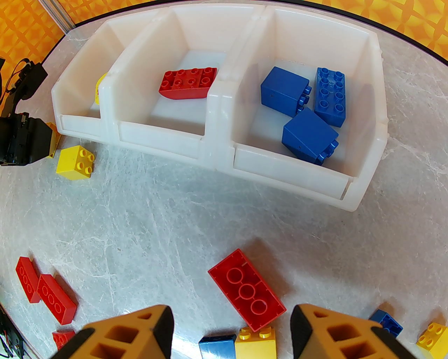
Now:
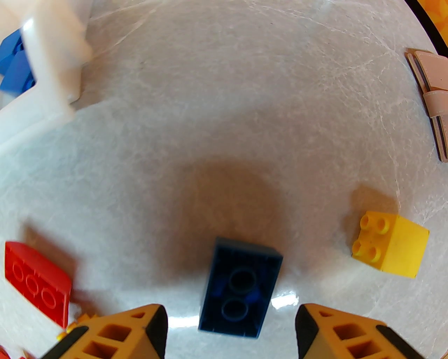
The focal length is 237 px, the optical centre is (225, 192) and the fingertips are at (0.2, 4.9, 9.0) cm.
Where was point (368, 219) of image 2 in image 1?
[432, 326]
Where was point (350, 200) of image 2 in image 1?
[429, 314]
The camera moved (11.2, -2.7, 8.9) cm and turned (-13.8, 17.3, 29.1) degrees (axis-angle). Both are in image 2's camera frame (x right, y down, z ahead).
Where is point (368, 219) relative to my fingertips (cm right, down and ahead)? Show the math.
Same point in image 1: (432, 326)
Lens distortion: too large to triangulate
Depth: about 12.3 cm
Right of the camera: about 8.6 cm
Down from the camera: about 1.6 cm
Offset = (right, down, depth) - fingertips = (8.6, 1.6, 12.3) - (0.2, 4.9, 9.0) = (8.4, -3.3, 3.3) cm
Between the fingers? no
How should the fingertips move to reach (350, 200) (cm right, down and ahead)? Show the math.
Same point in image 1: (429, 314)
Lens distortion: too large to triangulate
Depth: about 12.9 cm
Right of the camera: about 7.6 cm
Down from the camera: about 0.5 cm
Offset = (right, down, depth) - fingertips = (7.6, 0.5, 12.9) - (0.2, 4.9, 9.0) = (7.4, -4.4, 3.9) cm
Between the fingers? no
